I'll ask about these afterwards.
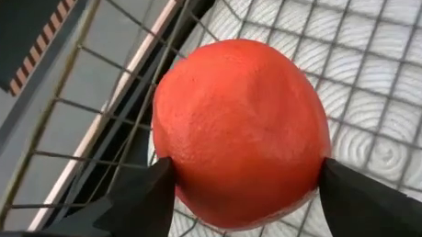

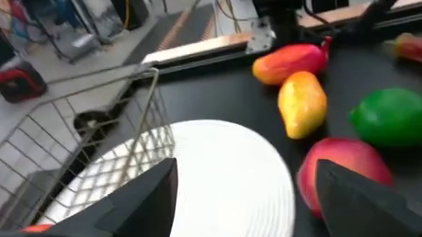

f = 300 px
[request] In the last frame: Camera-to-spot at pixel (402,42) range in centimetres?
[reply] 43.1 cm
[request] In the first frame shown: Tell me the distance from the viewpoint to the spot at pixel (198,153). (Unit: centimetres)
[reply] 9.3 cm
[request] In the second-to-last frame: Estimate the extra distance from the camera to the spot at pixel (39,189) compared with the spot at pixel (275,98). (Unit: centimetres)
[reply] 19.6 cm
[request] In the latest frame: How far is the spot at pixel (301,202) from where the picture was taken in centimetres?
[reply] 31.8 cm
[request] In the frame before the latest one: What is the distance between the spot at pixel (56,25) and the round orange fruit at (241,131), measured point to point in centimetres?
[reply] 160.9 cm
